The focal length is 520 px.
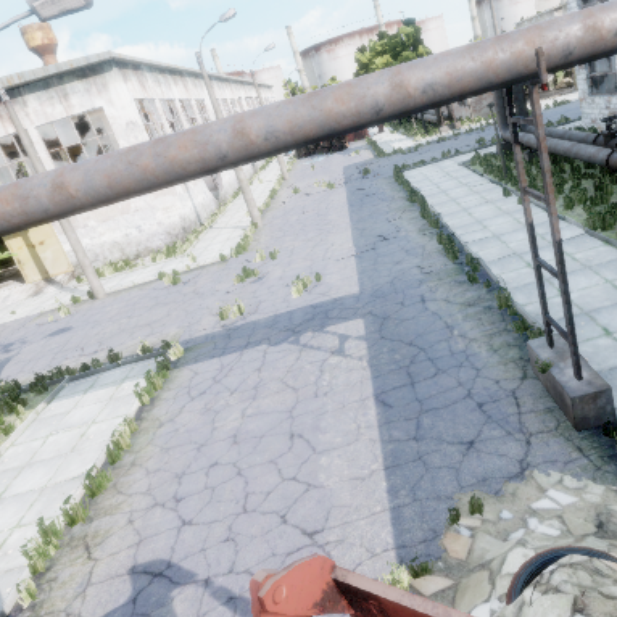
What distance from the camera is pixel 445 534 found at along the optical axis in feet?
20.9

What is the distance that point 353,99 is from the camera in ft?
18.5

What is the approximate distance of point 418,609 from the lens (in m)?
2.64

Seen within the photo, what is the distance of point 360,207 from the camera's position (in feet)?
81.7

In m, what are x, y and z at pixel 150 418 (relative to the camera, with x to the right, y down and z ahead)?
(-3.37, 2.34, 11.84)

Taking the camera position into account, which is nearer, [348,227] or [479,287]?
[479,287]

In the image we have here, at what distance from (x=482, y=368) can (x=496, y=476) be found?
2.71m

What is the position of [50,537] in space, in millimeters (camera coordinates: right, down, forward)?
(-4041, 3600, 8934)

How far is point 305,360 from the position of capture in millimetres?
11937

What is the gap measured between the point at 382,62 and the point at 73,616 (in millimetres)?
54775

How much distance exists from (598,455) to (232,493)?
5.46 m

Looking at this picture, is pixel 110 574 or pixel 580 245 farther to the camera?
pixel 580 245

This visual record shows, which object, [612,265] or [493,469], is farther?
[612,265]

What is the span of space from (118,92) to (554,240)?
2560 centimetres

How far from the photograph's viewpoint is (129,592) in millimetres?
7457

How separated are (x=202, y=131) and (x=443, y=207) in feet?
52.1

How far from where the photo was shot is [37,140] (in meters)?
27.4

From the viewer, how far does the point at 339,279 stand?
16.2 meters

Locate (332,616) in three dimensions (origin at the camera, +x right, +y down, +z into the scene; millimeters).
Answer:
(309, 3424, 6024)

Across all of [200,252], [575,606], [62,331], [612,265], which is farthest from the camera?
[200,252]

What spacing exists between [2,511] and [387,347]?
793cm

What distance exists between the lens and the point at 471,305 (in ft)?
38.4

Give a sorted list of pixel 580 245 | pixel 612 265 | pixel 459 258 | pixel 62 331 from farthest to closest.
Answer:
pixel 62 331 > pixel 459 258 > pixel 580 245 > pixel 612 265
